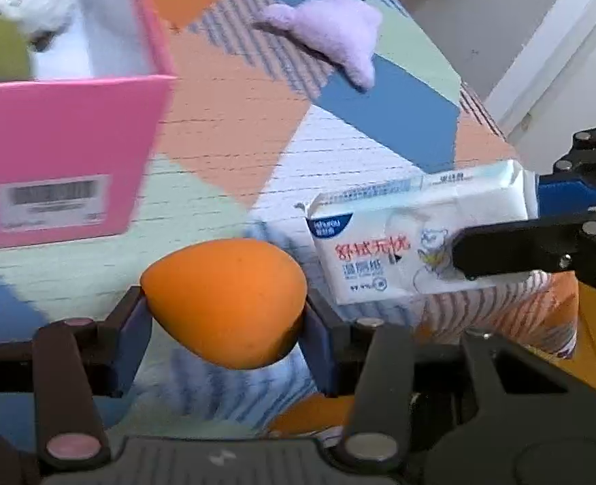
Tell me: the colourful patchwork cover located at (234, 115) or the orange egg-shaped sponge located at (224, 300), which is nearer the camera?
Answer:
The orange egg-shaped sponge.
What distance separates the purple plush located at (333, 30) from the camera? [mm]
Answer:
392mm.
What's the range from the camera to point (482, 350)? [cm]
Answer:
10.1cm.
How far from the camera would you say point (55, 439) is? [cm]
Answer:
6.0cm.
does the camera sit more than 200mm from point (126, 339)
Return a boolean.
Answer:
False
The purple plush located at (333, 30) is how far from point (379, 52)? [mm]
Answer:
83mm.
